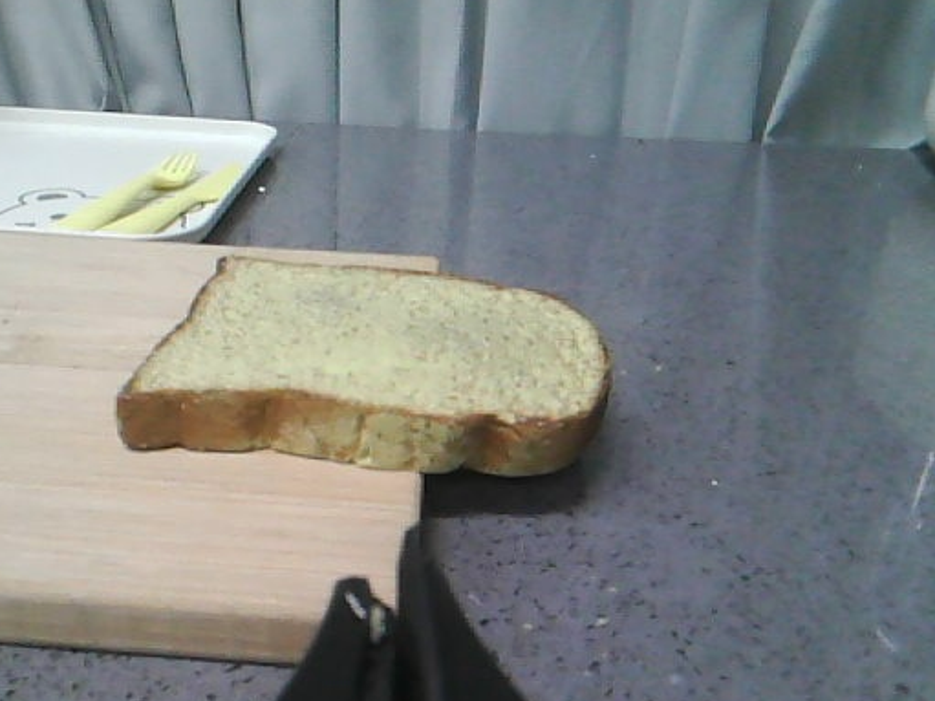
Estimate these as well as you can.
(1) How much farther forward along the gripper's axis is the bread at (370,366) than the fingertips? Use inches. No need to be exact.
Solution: 6 inches.
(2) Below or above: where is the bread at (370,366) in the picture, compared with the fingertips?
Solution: Above.
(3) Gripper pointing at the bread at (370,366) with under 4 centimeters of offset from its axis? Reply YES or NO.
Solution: YES.
